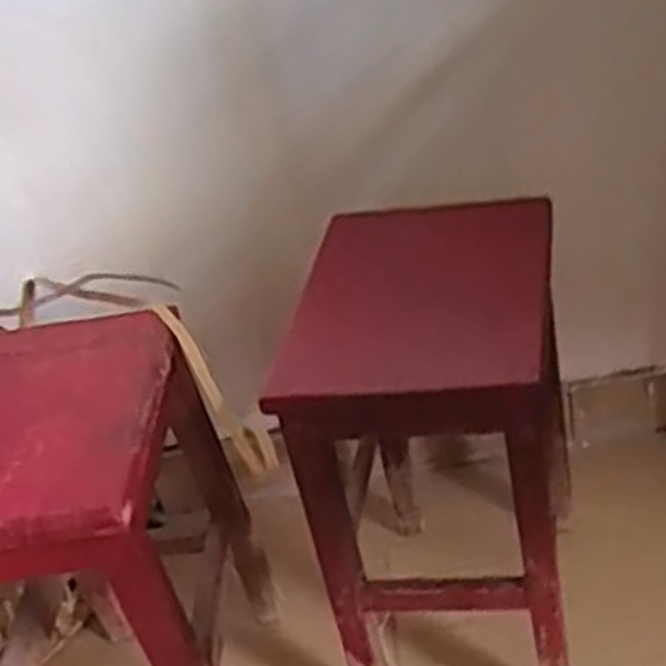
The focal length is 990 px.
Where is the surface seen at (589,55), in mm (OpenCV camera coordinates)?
(307, -328, 1207)

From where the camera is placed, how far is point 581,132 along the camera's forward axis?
124.8 cm

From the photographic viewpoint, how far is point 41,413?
89.6 centimetres

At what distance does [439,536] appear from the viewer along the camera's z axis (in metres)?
1.328

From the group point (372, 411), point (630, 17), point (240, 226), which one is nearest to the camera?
point (372, 411)

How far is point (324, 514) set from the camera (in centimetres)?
92.4

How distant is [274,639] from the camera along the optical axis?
3.920 feet

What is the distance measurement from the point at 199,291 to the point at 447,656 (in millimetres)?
584

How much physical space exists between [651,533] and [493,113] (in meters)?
0.568

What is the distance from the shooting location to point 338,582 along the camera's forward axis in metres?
0.957

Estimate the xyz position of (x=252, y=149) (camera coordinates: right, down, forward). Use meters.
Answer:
(-0.093, -0.215, 1.237)

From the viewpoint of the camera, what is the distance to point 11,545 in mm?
778

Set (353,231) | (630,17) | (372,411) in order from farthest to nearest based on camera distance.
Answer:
(630,17)
(353,231)
(372,411)

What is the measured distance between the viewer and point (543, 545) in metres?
0.876

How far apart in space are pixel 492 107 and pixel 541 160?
0.109m

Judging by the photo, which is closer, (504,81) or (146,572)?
(146,572)

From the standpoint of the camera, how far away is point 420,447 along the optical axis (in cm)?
141.7

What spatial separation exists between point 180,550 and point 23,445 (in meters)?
0.343

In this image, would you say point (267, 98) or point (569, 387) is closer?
point (267, 98)

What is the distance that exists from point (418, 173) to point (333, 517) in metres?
0.492

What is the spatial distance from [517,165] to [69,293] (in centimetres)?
56.0

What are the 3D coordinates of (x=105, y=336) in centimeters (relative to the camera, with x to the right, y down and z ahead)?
(-21.8, 0.6, 99.2)

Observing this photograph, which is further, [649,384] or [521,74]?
[649,384]
